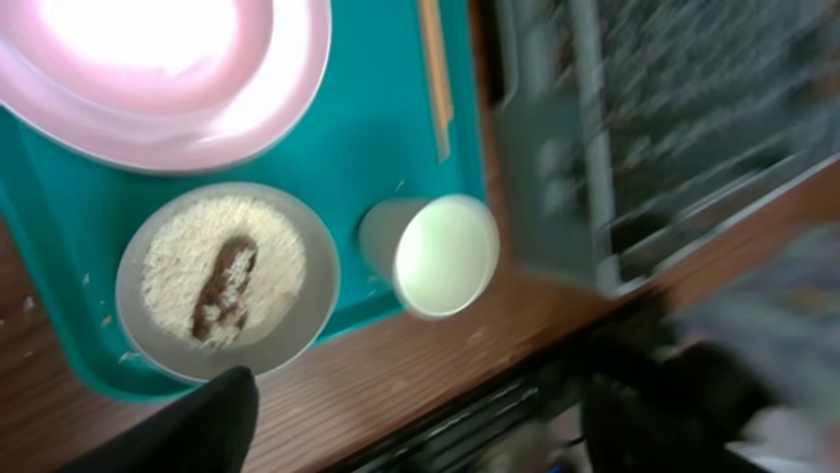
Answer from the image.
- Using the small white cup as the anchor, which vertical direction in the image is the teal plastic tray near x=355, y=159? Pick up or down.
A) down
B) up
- B
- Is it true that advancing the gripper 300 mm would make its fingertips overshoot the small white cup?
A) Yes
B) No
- A
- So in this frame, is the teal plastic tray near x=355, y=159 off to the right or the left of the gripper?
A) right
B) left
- B
